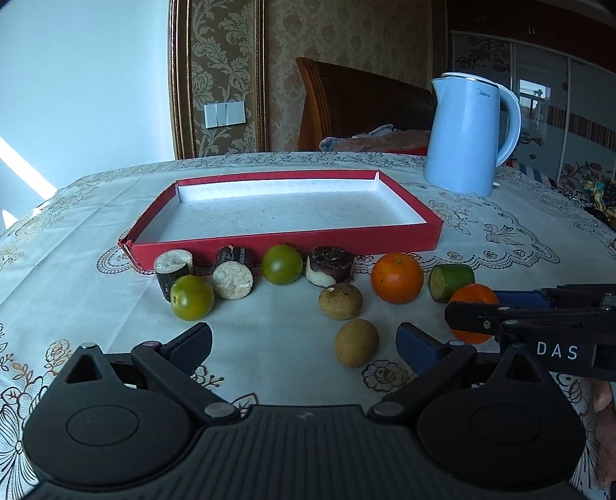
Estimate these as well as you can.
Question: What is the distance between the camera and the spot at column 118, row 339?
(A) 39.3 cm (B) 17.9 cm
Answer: B

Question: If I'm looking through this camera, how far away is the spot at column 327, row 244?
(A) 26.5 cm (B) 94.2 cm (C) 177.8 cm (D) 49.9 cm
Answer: A

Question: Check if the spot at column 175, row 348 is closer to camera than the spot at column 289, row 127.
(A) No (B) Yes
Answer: B

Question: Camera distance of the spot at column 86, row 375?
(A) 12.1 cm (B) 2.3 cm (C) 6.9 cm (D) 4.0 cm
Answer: C

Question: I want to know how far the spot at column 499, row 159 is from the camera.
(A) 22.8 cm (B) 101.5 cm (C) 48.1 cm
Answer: C

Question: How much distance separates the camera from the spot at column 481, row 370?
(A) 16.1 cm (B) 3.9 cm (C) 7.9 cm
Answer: C

